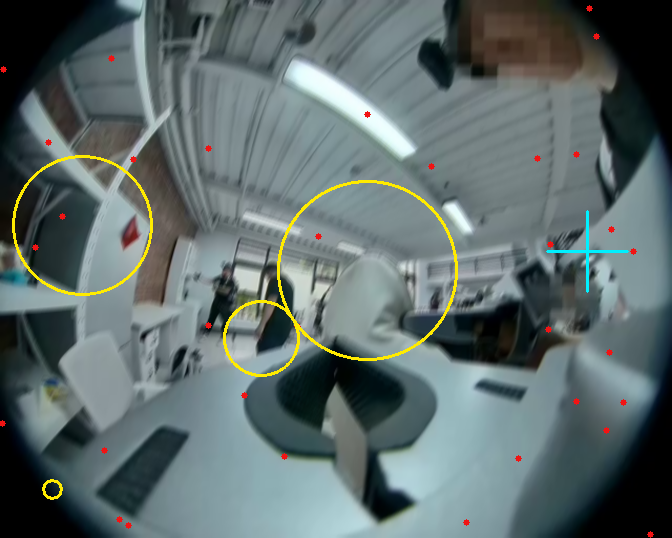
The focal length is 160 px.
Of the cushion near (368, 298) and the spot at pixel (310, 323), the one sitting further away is the spot at pixel (310, 323).
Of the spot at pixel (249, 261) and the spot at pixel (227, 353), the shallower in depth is the spot at pixel (227, 353).
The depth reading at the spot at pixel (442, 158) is 1.4 metres.
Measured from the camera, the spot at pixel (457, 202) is 1.6 metres away.
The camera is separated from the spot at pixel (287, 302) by 1.6 metres.
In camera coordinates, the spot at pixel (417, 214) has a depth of 2.6 metres.
